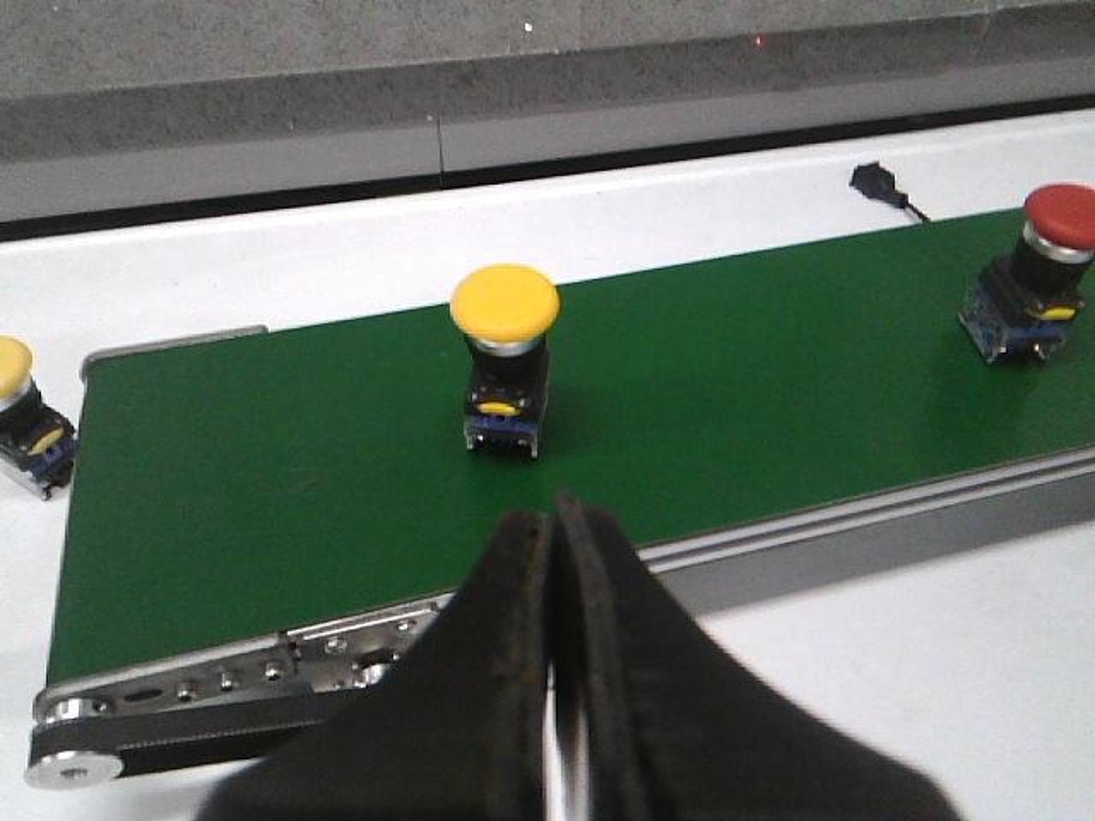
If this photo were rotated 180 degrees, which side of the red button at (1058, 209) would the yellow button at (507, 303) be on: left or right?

Right.

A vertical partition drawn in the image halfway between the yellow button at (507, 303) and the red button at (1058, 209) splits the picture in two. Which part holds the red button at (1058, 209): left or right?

Right.

